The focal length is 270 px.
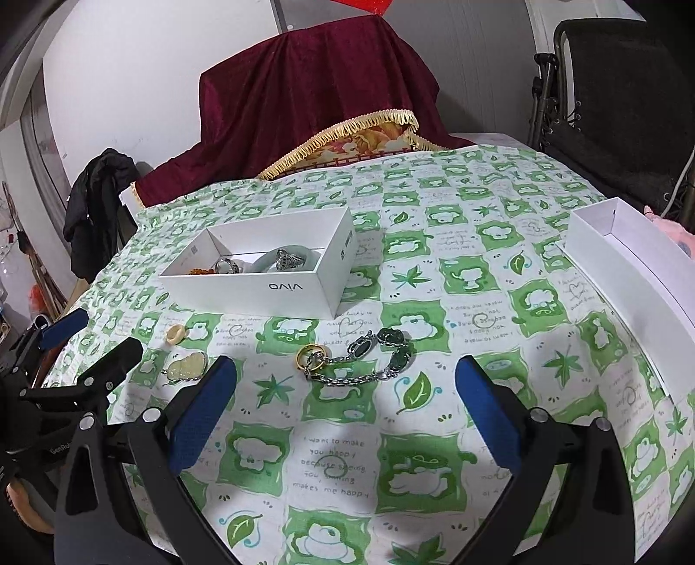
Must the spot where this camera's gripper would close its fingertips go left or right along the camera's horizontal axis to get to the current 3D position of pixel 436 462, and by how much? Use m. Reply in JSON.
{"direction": "right", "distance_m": 0.044}

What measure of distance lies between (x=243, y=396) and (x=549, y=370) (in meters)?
0.196

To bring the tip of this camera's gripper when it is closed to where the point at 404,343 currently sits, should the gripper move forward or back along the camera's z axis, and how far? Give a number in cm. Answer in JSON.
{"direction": "forward", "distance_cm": 3.1}

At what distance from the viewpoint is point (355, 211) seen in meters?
0.309

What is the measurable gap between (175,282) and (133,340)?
0.344 feet

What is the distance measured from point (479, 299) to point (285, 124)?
468mm

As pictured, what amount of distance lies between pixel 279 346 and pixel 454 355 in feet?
0.393

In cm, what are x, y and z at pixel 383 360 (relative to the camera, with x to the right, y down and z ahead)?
(2.4, 4.7, 16.0)

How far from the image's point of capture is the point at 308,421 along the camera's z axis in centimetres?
13.8

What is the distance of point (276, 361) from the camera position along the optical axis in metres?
0.176

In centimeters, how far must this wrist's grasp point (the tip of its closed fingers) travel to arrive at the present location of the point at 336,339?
5.2

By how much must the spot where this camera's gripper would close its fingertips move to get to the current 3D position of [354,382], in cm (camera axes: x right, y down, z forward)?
(0.4, 2.2, 2.3)

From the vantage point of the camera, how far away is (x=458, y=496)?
8.7 cm

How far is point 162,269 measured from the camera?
1.075ft

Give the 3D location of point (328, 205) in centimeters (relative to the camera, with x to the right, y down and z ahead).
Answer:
(-2.2, -10.3, 33.9)

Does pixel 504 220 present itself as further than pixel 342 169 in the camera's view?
No

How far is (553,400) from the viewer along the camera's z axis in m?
0.105

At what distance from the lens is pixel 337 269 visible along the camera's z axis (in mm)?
201

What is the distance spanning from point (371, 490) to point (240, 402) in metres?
0.101

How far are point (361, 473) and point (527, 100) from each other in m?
0.968

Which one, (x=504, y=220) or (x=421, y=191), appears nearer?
(x=504, y=220)

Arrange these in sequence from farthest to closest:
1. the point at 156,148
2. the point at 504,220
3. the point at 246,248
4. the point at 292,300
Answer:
the point at 156,148 → the point at 246,248 → the point at 504,220 → the point at 292,300

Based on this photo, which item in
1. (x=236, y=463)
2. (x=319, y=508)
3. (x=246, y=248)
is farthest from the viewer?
(x=246, y=248)

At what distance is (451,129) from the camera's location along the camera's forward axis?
664 mm

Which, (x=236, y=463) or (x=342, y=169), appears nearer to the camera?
(x=236, y=463)

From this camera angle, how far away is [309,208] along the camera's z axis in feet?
1.139

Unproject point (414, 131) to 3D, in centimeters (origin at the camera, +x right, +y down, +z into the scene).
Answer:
(11.9, -26.5, 39.9)
